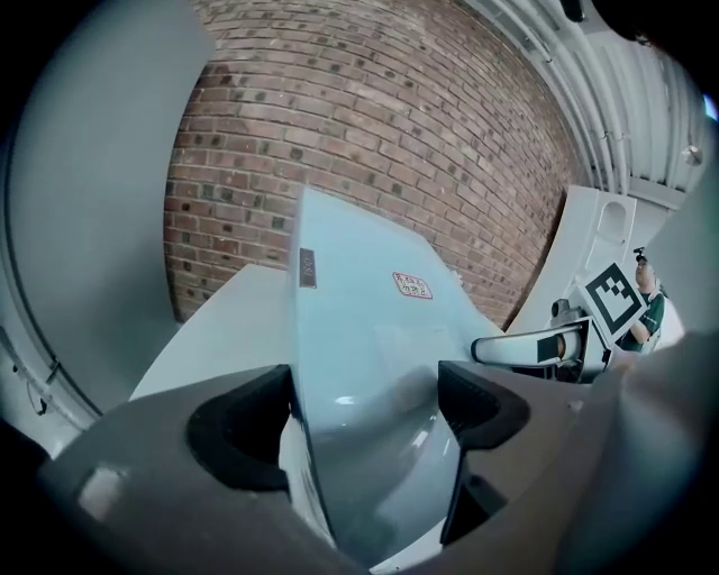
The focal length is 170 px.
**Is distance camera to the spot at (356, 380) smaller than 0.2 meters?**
yes

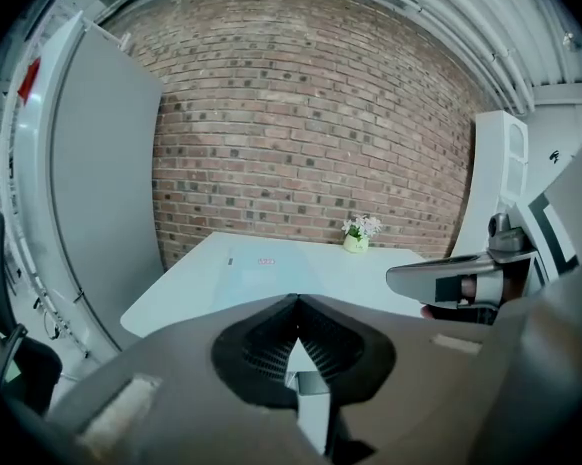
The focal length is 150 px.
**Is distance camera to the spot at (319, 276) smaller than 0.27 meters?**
no

